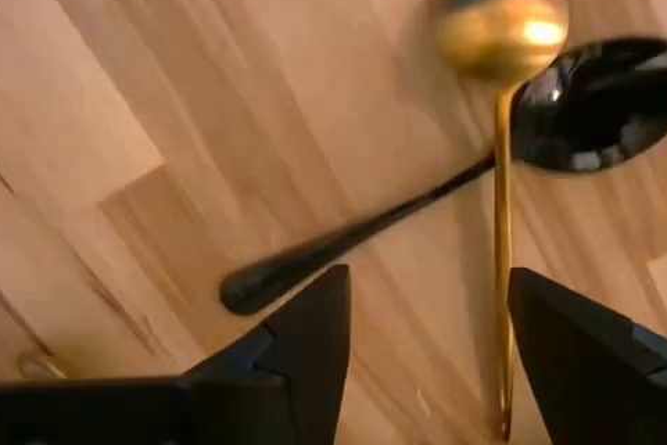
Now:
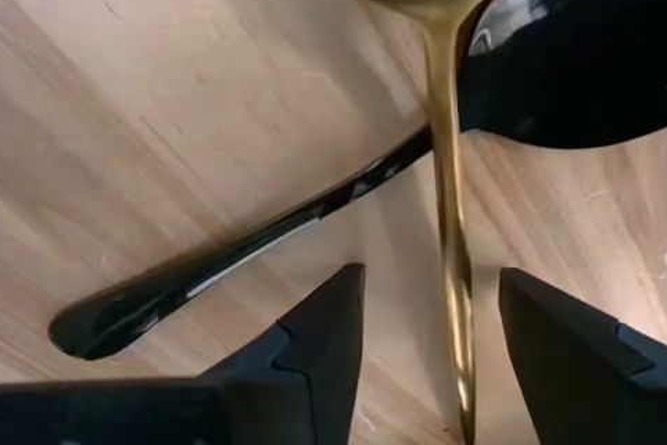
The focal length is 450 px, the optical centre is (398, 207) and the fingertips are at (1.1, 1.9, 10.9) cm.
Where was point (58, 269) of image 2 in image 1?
[243, 241]
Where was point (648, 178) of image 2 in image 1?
[626, 201]
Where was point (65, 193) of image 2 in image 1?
[268, 187]
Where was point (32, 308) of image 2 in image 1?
[215, 269]
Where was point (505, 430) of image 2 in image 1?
[534, 424]
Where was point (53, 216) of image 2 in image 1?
[255, 202]
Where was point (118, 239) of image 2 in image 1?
[288, 221]
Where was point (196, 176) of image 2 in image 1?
[346, 180]
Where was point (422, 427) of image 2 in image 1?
[468, 417]
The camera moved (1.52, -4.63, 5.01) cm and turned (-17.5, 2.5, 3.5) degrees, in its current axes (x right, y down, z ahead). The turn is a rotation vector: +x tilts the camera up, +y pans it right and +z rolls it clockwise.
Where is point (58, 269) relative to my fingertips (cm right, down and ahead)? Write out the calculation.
Same point in image 1: (243, 241)
Lens distortion: small
Without the rotation = (243, 241) rotated by (17.5, -2.5, -3.5) degrees = (215, 112)
Disparity in x = 215 − 58 = 157 px
Pixels from centre = 215 − 398 = -183 px
Depth = (focal length × move right − pixels from centre × move ahead) / disparity = (450 × 1.52 − (-183) × 5.01) / 157 = (684 − (-916.83)) / 157 = 1600.83 / 157 = 10.2 cm
Right of the camera = (x − centre x) × depth / focal length = (58 − 398) × 10.2 / 450 = -7.7 cm
Down from the camera = (y − centre y) × depth / focal length = (269 − 207) × 10.2 / 450 = 1.4 cm
Offset = (right, down, depth) − fingertips = (-7.7, 1.4, 10.2) − (1.1, 1.9, 10.9) = (-8.8, -0.5, -0.7) cm
Between the fingers? no
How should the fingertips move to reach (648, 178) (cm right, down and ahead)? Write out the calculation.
Same point in image 1: (626, 201)
Lens distortion: small
Without the rotation = (626, 201) rotated by (17.5, -2.5, -3.5) degrees = (609, 46)
Disparity in y = 46 − 178 = -132 px
Pixels from centre = 46 − 207 = -161 px
Depth = (focal length × move down − pixels from centre × move ahead) / disparity = (450 × (-4.63) − (-161) × 5.01) / (-132) = (-2083.5 − (-806.61)) / (-132) = -1276.89 / (-132) = 9.7 cm
Right of the camera = (x − centre x) × depth / focal length = (648 − 398) × 9.7 / 450 = 5.4 cm
Down from the camera = (y − centre y) × depth / focal length = (178 − 207) × 9.7 / 450 = -0.6 cm
Offset = (right, down, depth) − fingertips = (5.4, -0.6, 9.7) − (1.1, 1.9, 10.9) = (4.3, -2.5, -1.2) cm
Between the fingers? no
